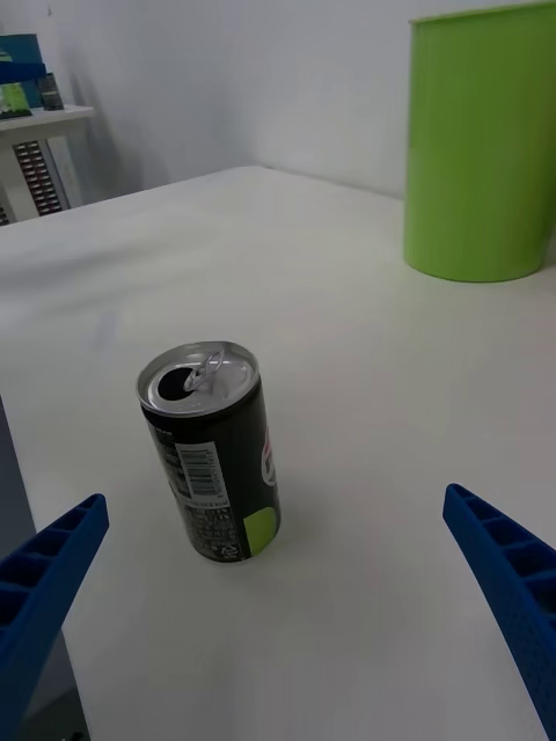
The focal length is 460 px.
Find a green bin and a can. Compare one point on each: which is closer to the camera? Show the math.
Green bin: at (481, 158), depth: about 39.0 cm
Can: at (207, 420), depth: about 17.4 cm
Compare the depths: 17.4 < 39.0
Closer: can
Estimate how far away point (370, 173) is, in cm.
74.0
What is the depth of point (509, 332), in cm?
37.5
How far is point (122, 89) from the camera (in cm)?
145.0
